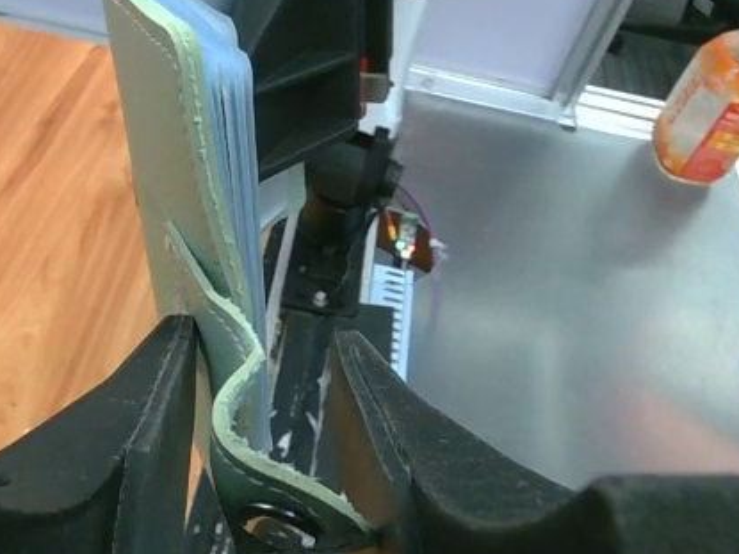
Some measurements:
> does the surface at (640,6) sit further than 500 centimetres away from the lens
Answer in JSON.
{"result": false}
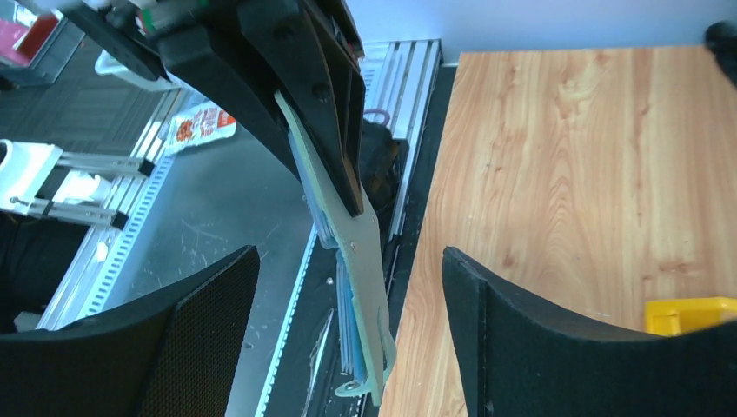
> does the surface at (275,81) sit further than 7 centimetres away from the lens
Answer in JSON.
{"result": true}
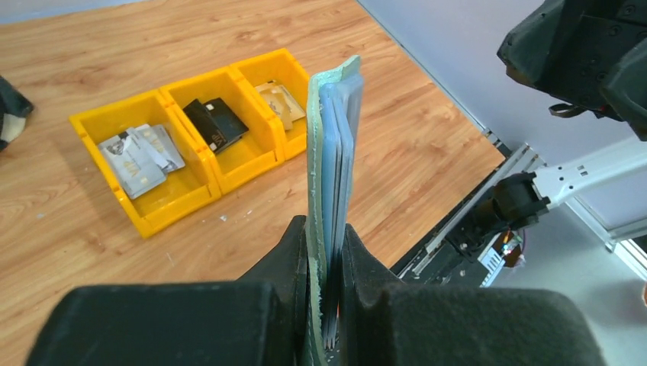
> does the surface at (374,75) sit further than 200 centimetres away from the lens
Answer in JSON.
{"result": false}
